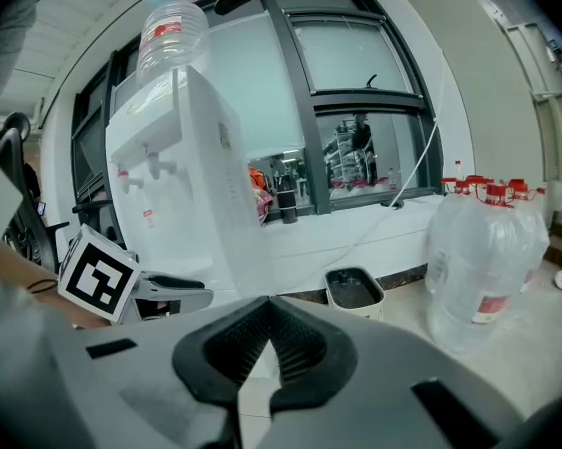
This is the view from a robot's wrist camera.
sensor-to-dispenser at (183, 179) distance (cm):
24.4
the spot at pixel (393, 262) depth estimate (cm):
59.2
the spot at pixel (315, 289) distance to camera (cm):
63.0
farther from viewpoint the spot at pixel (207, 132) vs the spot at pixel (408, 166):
spot at pixel (408, 166)
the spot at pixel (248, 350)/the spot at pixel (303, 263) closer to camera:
spot at pixel (248, 350)
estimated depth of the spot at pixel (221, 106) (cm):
29.9
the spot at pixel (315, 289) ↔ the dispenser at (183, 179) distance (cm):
63.3
